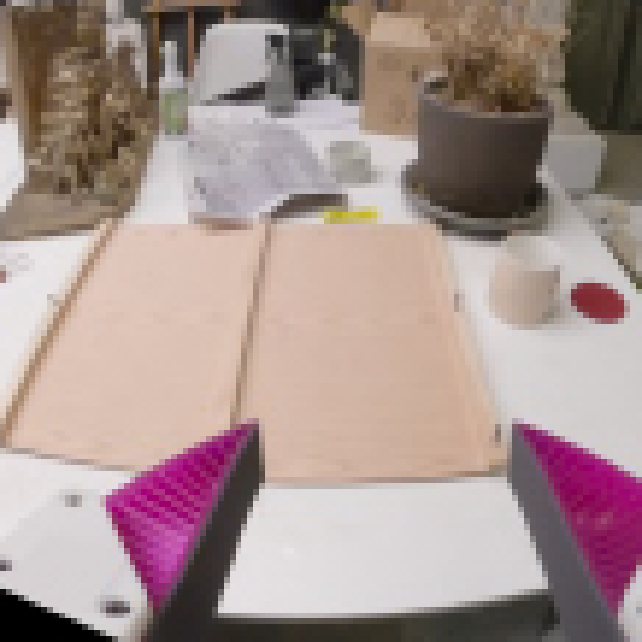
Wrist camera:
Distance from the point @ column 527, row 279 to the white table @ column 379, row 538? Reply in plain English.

The distance separating the white table @ column 379, row 538 and the point @ column 527, row 279 is roughly 14.2 in.

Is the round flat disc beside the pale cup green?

No, it's red.

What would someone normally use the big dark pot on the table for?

It is used to hold soil and grow a plant.

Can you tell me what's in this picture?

A gripper with magenta ribbed fingers reaches over a white table holding a flat pinkish-tan folded item, a potted dried plant, a pale cup, papers and bottles.

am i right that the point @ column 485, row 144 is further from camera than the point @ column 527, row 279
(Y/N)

Y

